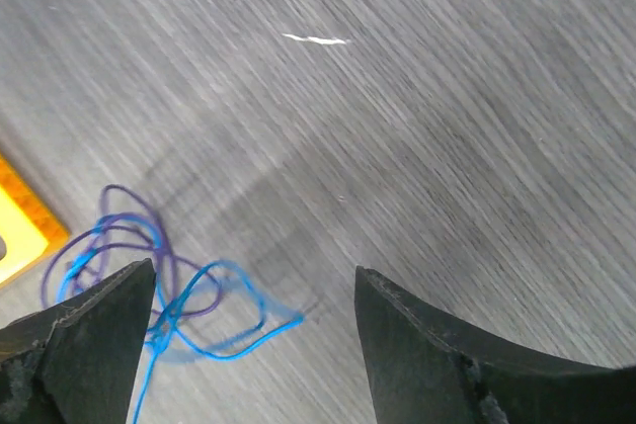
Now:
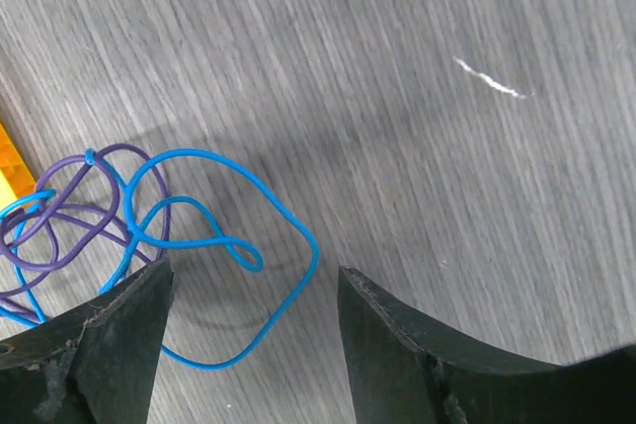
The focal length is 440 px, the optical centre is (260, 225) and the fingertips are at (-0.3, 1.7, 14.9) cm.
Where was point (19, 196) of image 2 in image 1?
[53, 242]
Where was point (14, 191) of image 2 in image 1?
[45, 235]
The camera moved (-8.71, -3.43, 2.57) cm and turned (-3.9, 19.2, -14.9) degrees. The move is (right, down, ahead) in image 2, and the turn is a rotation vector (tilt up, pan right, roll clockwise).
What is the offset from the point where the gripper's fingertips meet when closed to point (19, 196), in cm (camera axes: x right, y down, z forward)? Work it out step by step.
In image 1: (53, 242)
Lens distortion: small
Without the rotation = (53, 242) rotated by (3.9, -19.2, 14.9) degrees = (-163, 122)
Shift in x = -163 - 19 = -182 px
Pixels from centre = -163 - 260 = -423 px
Depth = (focal length * move right - pixels from centre * move ahead) / shift = (440 * (-8.71) - (-423) * 2.57) / (-182) = (-3832.4 - (-1087.11)) / (-182) = -2745.29 / (-182) = 15.1 cm
Right of the camera = (x - centre x) * depth / focal length = (19 - 260) * 15.1 / 440 = -8.3 cm
Down from the camera = (y - centre y) * depth / focal length = (196 - 225) * 15.1 / 440 = -1.0 cm
From the fingertips = (right, down, depth) - fingertips = (-8.3, -1.0, 15.1) - (-0.3, 1.7, 14.9) = (-8.0, -2.7, 0.2) cm
Between the fingers? no
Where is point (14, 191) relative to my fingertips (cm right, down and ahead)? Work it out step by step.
In image 1: (45, 235)
Lens distortion: small
Without the rotation = (45, 235) rotated by (3.9, -19.2, 14.9) degrees = (-173, 110)
Shift in x = -173 - 14 = -187 px
Pixels from centre = -173 - 260 = -433 px
Depth = (focal length * move right - pixels from centre * move ahead) / shift = (440 * (-8.71) - (-433) * 2.57) / (-187) = (-3832.4 - (-1112.81)) / (-187) = -2719.59 / (-187) = 14.5 cm
Right of the camera = (x - centre x) * depth / focal length = (14 - 260) * 14.5 / 440 = -8.1 cm
Down from the camera = (y - centre y) * depth / focal length = (191 - 225) * 14.5 / 440 = -1.1 cm
From the fingertips = (right, down, depth) - fingertips = (-8.1, -1.1, 14.5) - (-0.3, 1.7, 14.9) = (-7.8, -2.8, -0.4) cm
Between the fingers? no
